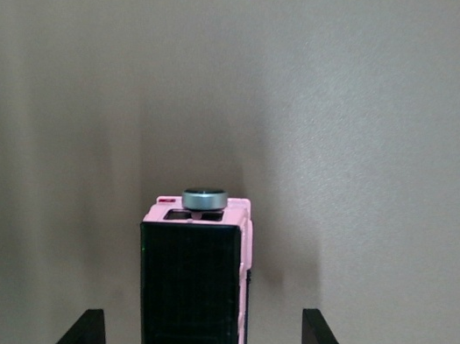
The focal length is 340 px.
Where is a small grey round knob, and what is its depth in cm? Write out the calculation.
Pixel: (196, 199)
Edge pixels: (182, 199), (227, 199)
Apparent size = 227 - 182 = 45 px
Actual size ≈ 2.1 cm
Depth = focal length · actual size / apparent size = 340 · 2.1 / 45 = 15.9 cm
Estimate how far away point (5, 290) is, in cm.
21.2
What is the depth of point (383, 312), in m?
0.19
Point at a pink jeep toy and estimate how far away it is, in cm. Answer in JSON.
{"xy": [196, 234], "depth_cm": 13.8}
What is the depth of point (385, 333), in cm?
19.5
